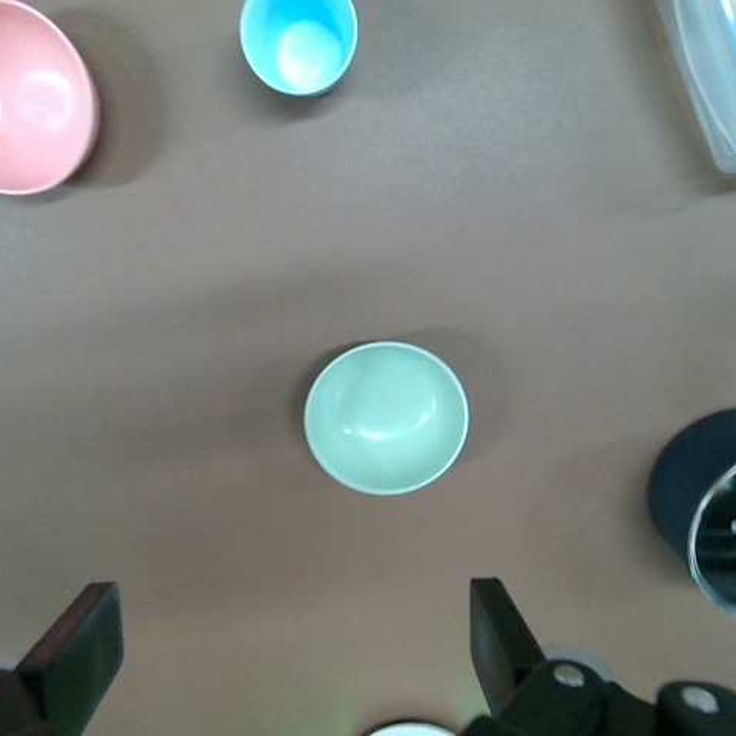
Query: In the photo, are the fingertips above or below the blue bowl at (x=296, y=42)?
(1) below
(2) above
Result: 1
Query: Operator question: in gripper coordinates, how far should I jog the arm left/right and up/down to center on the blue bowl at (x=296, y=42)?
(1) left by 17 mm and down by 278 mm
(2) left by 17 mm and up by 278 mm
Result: 2
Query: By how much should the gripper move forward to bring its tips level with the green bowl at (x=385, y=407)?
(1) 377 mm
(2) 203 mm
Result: 1
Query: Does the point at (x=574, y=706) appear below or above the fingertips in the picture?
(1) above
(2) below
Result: 2
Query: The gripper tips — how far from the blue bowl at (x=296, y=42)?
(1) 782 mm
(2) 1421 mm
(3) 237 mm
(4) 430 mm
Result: 4
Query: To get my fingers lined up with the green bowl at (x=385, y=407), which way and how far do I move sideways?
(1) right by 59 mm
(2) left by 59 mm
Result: 1
